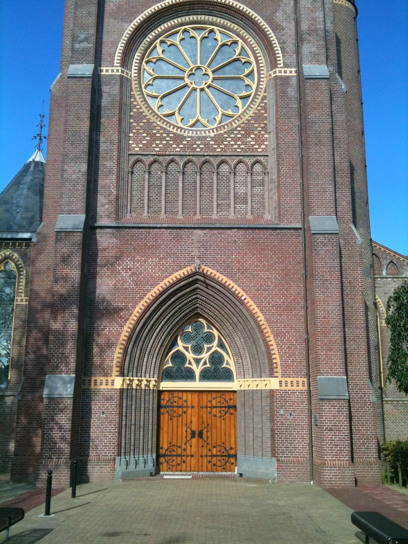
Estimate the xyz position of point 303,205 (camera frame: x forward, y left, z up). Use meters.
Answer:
(15.34, -2.72, 1.80)

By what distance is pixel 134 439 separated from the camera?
14.2m

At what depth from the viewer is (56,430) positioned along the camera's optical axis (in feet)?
43.5

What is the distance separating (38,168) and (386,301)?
1354 cm

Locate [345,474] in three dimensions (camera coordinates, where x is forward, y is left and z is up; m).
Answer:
(13.02, -3.28, -4.69)

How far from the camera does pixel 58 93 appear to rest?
642 inches

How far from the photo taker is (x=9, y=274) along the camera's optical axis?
1742cm

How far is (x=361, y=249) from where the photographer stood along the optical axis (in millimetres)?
15727

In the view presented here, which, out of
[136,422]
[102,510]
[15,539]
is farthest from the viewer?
[136,422]

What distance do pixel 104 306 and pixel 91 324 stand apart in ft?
1.91

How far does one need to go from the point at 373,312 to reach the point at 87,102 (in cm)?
1060

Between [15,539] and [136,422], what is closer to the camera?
[15,539]

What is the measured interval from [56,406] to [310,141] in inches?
373

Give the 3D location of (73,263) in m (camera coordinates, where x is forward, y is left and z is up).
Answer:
(14.28, 3.30, 0.22)

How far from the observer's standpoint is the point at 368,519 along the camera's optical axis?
26.3ft

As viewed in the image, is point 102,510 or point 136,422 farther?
point 136,422

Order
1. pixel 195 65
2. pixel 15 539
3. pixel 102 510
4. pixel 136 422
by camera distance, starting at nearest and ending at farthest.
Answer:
pixel 15 539 < pixel 102 510 < pixel 136 422 < pixel 195 65

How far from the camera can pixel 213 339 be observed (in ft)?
50.6

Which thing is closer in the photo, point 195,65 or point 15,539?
point 15,539

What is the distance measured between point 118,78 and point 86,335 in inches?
295

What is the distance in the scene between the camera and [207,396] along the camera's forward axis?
1514 cm

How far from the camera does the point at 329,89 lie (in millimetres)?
15562

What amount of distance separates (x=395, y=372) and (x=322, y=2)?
1082 cm
